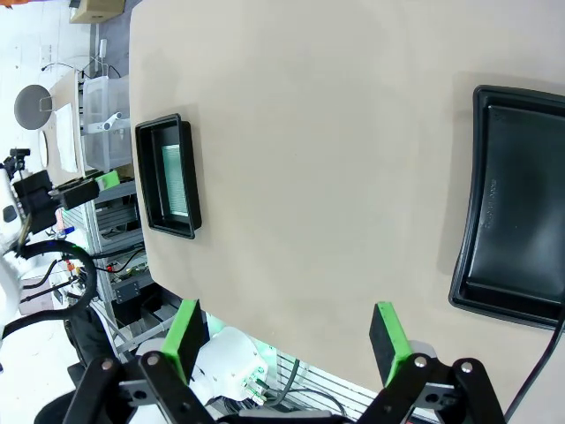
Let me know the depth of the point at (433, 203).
Around 0.272 m.
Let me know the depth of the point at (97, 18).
Around 2.050 m.
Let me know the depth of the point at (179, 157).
Around 0.486 m.
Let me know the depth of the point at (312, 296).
Around 0.393 m.
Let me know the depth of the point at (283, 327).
Around 0.442 m.
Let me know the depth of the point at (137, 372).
Around 0.092 m.
